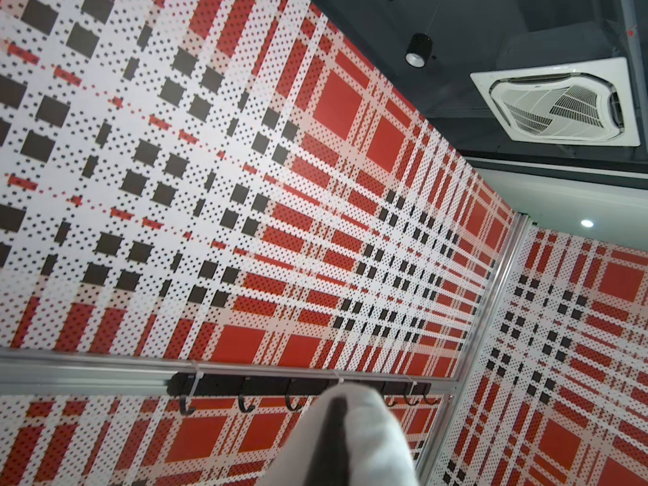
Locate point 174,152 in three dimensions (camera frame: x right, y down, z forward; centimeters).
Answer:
(-16.8, -9.7, 37.8)

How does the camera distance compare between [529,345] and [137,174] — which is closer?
[137,174]

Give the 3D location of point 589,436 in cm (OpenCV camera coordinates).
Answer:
(58.0, 39.4, 66.3)

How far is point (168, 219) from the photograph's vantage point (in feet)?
1.294

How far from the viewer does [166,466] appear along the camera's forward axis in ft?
1.638

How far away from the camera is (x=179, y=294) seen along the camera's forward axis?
427 mm

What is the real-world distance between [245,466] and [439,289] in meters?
0.514

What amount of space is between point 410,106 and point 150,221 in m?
0.434

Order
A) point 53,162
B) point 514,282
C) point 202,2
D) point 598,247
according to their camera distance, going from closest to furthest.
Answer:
point 53,162, point 202,2, point 598,247, point 514,282

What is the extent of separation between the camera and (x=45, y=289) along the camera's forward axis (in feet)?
1.158

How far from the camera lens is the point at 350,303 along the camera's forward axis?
1.961 feet

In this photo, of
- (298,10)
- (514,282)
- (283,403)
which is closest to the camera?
(298,10)

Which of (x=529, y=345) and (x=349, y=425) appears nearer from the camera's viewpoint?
(x=349, y=425)

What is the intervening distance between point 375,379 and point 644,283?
62.3 centimetres

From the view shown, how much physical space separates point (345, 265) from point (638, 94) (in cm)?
245.0

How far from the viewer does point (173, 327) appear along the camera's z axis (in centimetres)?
43.6

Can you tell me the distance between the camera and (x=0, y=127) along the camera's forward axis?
302mm

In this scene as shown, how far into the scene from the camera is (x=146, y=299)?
40.7 cm

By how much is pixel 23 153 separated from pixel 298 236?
0.306 meters

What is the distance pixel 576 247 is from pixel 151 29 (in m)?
0.942

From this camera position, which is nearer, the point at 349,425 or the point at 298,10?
the point at 349,425

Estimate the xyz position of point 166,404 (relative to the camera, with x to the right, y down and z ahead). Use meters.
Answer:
(-0.212, 0.206, 0.465)

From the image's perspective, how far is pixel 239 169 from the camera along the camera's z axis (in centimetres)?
42.1
